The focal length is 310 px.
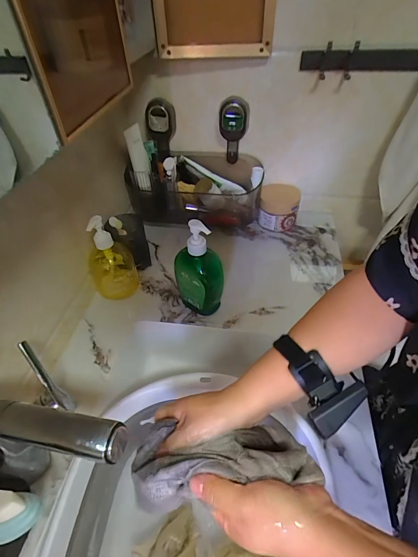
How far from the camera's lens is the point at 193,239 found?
0.50 m

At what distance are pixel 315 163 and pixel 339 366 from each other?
523 millimetres

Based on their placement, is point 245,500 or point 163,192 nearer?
point 245,500

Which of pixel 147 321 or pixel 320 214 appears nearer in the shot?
pixel 147 321

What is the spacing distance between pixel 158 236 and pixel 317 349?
51.7 centimetres

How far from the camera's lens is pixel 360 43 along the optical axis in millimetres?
504

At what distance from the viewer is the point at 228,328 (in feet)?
1.86

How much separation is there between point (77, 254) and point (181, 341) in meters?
0.26

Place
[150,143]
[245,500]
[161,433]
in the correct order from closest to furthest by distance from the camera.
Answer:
[245,500] < [161,433] < [150,143]

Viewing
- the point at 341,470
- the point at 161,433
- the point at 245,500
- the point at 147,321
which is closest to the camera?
the point at 245,500

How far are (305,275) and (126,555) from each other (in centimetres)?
55.5

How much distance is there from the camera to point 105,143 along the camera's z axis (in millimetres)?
618

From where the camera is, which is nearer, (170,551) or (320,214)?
(170,551)

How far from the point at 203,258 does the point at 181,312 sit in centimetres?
13.0

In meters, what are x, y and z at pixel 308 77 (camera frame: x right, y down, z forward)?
(0.180, -0.366, 0.570)

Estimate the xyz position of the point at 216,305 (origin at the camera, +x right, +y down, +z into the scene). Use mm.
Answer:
(13, 49, 578)

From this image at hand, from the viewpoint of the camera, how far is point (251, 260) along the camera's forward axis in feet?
2.27

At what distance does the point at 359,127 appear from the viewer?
639mm

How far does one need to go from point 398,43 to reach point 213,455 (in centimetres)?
67.3

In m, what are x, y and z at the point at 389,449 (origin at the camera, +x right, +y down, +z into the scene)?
(0.223, 0.212, 0.389)

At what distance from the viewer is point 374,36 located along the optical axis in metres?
0.50

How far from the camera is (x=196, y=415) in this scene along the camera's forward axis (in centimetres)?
33.3

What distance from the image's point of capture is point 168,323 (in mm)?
583
